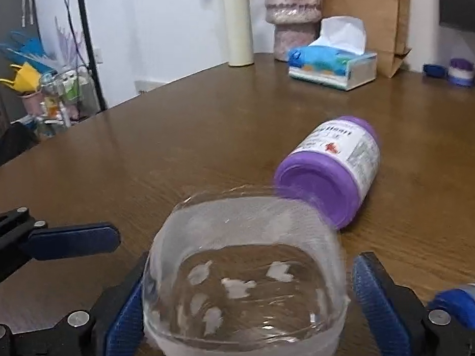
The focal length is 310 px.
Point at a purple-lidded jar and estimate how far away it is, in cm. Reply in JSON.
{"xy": [335, 164], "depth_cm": 19.3}
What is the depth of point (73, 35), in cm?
156.8
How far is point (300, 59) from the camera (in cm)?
53.1
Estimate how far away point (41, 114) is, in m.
1.838
